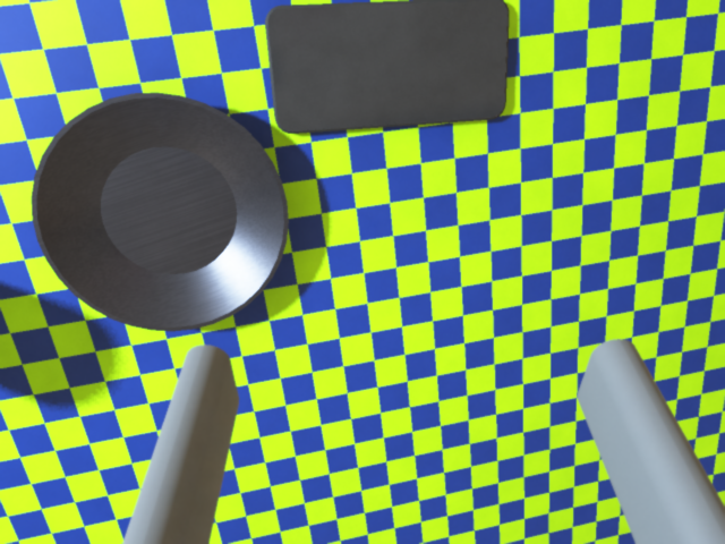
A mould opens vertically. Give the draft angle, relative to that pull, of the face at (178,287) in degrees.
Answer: 62
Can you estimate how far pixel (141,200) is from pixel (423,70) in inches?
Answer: 8.1
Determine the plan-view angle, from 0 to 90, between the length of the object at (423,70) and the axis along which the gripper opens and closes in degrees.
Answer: 2
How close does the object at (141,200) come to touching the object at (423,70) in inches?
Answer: 0.9
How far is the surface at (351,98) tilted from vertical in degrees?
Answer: 90
